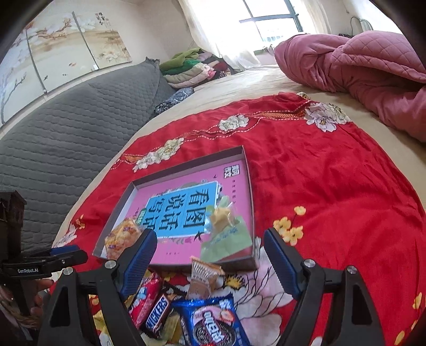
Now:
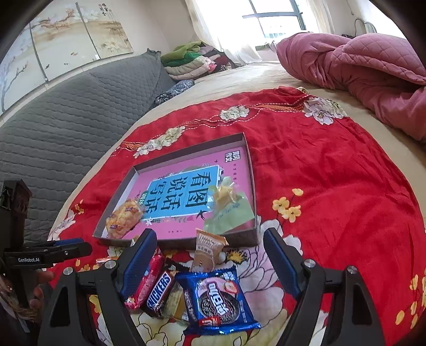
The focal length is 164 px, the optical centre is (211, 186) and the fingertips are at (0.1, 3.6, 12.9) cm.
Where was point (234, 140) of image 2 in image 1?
[233, 154]
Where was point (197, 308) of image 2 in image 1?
[193, 336]
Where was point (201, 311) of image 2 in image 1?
[196, 338]
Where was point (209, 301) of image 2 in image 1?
[204, 330]
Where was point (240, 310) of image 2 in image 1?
[236, 337]
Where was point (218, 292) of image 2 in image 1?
[214, 321]
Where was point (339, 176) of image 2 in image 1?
[344, 189]
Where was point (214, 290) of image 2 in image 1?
[209, 318]
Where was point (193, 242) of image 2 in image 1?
[189, 269]
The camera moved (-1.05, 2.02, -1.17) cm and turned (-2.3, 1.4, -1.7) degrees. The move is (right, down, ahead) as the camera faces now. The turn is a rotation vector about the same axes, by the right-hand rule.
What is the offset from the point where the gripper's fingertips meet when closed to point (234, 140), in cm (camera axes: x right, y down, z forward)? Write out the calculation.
In image 1: (233, 154)
Lens distortion: small
Corrected for the turn = (233, 154) rotated by (2.3, -1.4, 1.7) degrees = (230, 148)
Disparity in y = 148 − 140 = 8 px, too small to triangulate
Depth by eye ≈ 33.3 cm
Right of the camera ≈ 4.9 cm
Down from the camera ≈ -9.6 cm
Offset = (right, down, depth) − fingertips = (4.9, -9.6, 33.3) − (0.1, 3.6, 12.9) = (4.8, -13.2, 20.4) cm
Between the fingers? no
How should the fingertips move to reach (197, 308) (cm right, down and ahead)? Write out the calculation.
In image 1: (193, 336)
Lens distortion: too large to triangulate
Depth by eye ≈ 11.4 cm
Right of the camera ≈ -1.2 cm
Down from the camera ≈ 10.8 cm
Offset = (right, down, depth) − fingertips = (-1.2, 10.8, 11.4) − (0.1, 3.6, 12.9) = (-1.3, 7.2, -1.5) cm
Between the fingers? no
